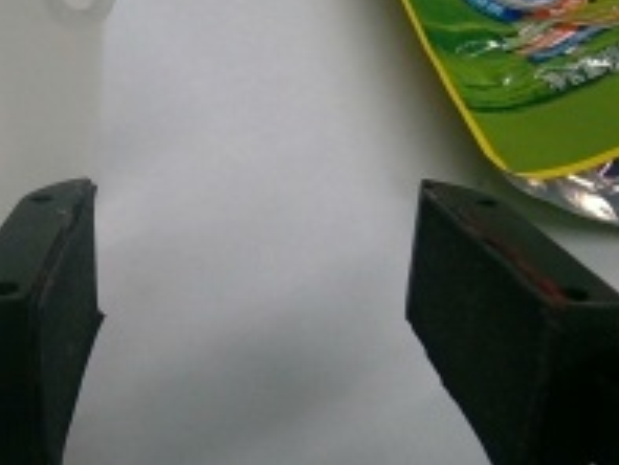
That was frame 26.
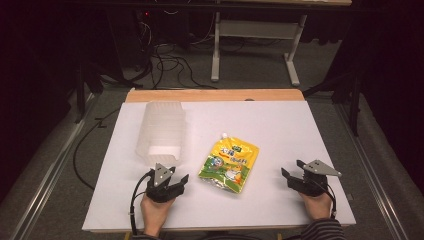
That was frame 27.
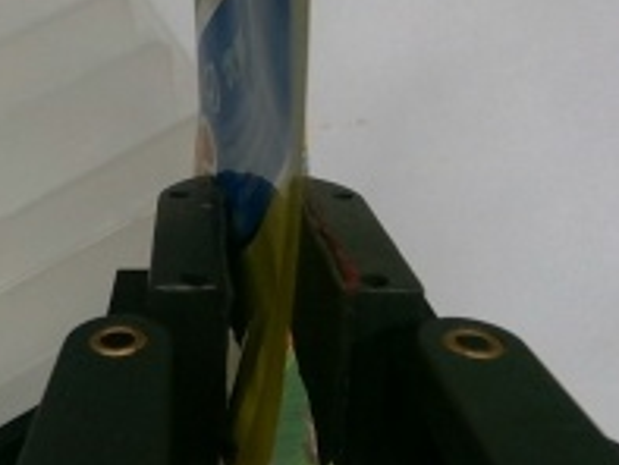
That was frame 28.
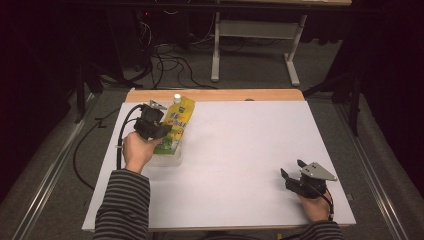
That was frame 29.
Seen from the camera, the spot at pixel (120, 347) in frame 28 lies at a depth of 7 cm.
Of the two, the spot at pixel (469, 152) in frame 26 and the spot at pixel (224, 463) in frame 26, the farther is the spot at pixel (469, 152) in frame 26.
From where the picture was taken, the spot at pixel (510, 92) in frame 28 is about 28 cm away.
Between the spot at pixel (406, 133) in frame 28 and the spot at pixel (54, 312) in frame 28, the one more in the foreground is the spot at pixel (54, 312) in frame 28.
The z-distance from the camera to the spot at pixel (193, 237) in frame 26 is 14 cm.
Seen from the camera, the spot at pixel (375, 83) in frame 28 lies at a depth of 28 cm.
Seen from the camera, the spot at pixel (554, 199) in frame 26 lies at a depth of 15 cm.
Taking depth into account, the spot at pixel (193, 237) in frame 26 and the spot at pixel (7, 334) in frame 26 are 7 cm apart.
